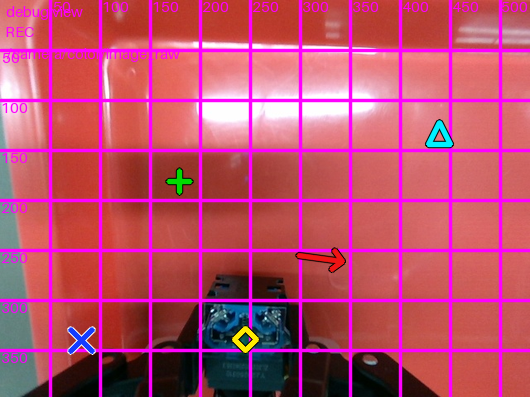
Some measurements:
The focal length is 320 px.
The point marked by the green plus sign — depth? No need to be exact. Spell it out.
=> fifteen centimetres
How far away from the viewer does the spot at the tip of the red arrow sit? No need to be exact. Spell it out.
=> sixteen centimetres
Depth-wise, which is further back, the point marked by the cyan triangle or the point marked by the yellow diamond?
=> the point marked by the cyan triangle
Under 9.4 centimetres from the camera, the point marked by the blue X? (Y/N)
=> N
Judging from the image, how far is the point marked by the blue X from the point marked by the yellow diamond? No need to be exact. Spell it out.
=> seven centimetres
